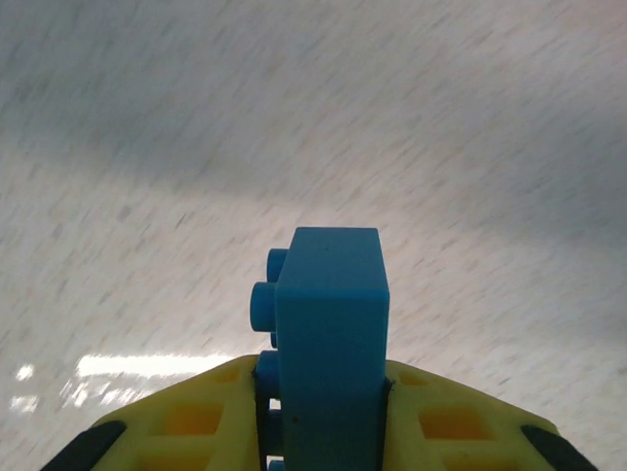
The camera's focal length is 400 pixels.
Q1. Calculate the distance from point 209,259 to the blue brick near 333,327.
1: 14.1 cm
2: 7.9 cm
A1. 1: 14.1 cm

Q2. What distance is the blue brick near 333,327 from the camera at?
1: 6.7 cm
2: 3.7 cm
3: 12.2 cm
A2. 1: 6.7 cm

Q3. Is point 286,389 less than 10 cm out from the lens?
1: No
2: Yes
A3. 2: Yes

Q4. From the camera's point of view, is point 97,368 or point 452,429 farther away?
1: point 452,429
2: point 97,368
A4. 2: point 97,368

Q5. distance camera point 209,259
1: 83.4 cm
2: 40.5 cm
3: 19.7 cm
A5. 3: 19.7 cm

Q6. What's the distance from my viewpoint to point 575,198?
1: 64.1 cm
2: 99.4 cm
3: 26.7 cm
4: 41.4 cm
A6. 3: 26.7 cm

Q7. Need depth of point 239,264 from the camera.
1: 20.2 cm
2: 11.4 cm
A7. 1: 20.2 cm

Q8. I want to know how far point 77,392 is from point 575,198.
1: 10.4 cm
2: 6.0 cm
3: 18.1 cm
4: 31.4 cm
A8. 4: 31.4 cm

